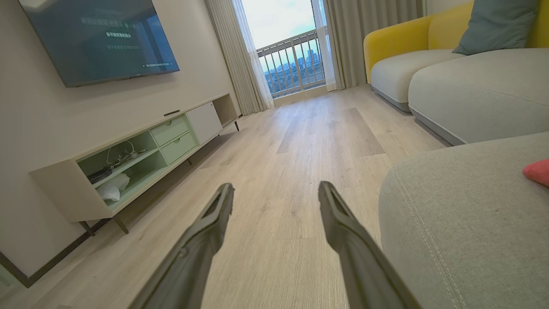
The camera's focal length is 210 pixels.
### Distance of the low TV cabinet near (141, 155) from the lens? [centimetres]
143.6cm

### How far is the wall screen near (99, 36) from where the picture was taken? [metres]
1.456m

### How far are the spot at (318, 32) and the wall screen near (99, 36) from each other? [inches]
108.3in

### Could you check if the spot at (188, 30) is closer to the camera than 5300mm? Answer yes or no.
yes

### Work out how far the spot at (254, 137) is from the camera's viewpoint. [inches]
90.6in

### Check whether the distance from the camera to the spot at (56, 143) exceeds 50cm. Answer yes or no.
yes

